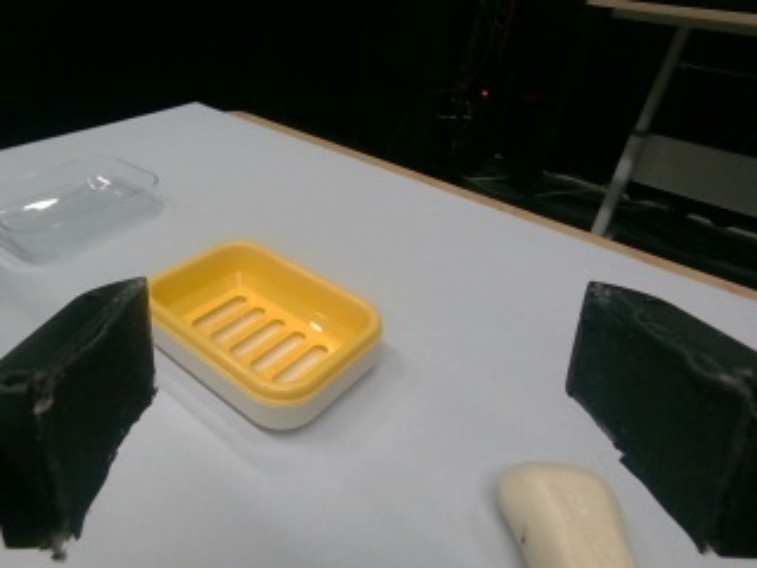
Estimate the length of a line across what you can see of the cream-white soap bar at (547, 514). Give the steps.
Actual span ≈ 4.5 cm
Opposite edges: (505, 514), (620, 514)
Span in the image = 620 - 505 = 115 px
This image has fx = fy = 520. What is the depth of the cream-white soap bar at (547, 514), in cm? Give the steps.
Distance from the camera = focal length × actual span / span in the image = 520 × 4.5 / 115 = 20.3 cm
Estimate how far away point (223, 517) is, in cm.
23.1
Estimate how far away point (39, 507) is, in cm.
6.3
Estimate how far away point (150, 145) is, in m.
0.583
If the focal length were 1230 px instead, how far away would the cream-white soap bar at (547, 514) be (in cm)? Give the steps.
Distance from the camera = focal length × actual span / span in the image = 1230 × 4.5 / 115 = 48.1 cm
